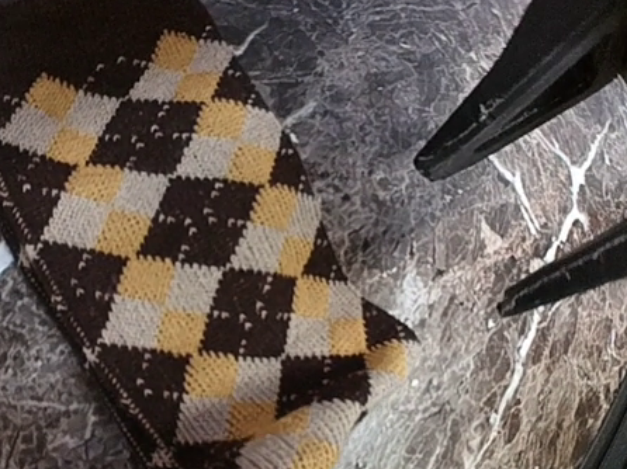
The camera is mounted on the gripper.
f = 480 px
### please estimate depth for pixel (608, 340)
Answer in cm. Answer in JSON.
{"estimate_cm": 23.3}

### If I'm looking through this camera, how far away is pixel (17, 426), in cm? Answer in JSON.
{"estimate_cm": 9.7}

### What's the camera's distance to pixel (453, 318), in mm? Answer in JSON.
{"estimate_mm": 175}

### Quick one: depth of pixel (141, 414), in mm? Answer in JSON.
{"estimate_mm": 108}

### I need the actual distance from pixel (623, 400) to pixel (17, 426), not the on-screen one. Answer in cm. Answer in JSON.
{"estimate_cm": 29.3}

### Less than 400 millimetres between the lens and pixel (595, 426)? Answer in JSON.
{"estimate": true}

